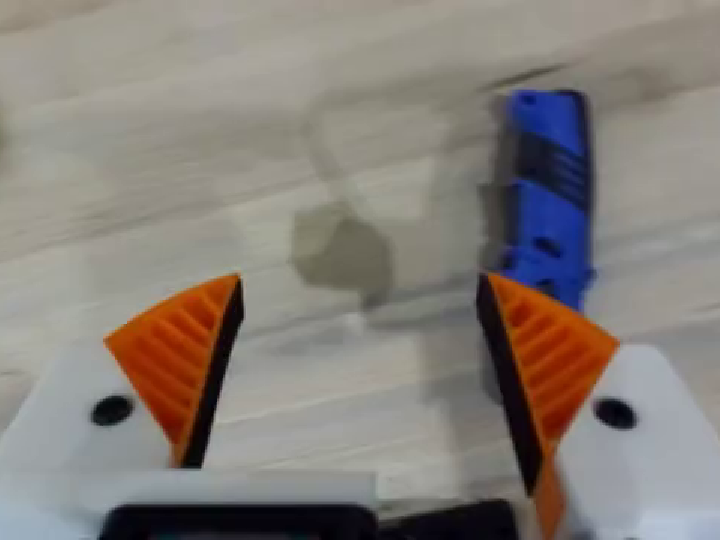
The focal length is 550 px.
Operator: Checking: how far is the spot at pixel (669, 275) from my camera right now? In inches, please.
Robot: About 14.0 in.
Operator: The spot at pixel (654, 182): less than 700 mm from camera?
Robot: Yes.
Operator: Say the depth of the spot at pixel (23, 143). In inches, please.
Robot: That's 13.9 in.
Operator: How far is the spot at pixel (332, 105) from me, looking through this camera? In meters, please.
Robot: I'd say 0.343 m.
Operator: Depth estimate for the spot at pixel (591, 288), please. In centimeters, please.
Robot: The depth is 35.8 cm.
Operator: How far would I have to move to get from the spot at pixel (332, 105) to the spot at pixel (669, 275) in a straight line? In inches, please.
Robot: Just about 9.5 in.
